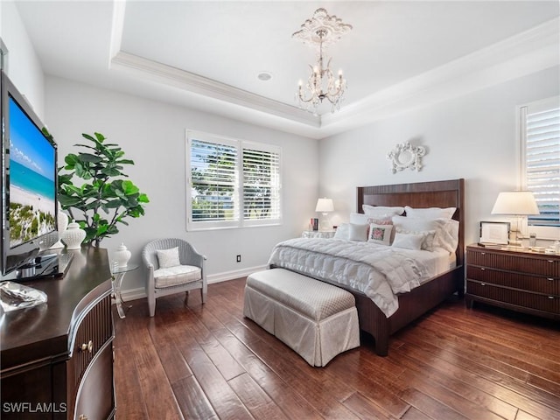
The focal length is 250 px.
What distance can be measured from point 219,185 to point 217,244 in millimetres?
977

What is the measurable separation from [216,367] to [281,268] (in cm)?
135

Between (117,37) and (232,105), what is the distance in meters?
1.57

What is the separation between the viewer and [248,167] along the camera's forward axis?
450cm

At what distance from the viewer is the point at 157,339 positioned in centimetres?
240

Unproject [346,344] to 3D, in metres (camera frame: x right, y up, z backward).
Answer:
(0.57, -1.17, -2.17)

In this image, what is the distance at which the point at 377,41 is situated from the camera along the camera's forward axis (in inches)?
104

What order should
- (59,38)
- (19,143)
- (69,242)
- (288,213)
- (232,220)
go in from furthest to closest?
(288,213) → (232,220) → (59,38) → (69,242) → (19,143)

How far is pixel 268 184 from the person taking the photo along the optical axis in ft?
15.8

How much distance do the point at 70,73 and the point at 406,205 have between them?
4.80 meters

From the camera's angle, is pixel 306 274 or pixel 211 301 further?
pixel 211 301

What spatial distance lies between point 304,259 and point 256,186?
7.11 ft

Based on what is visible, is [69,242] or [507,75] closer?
[69,242]

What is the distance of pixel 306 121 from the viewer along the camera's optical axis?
4.64 metres

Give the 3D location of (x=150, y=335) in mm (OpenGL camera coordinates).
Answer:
(-1289, -1246, -2477)

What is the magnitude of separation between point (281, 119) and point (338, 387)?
383 centimetres

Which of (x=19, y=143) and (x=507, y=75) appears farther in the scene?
(x=507, y=75)

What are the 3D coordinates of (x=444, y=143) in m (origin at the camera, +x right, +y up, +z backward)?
(2.40, 0.97, -3.65)

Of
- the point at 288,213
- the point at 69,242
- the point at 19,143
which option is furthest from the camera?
the point at 288,213

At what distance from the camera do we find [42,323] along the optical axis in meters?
0.66

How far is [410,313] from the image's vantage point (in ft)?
8.23

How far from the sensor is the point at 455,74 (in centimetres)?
314

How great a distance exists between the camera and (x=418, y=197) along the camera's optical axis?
3.87 meters
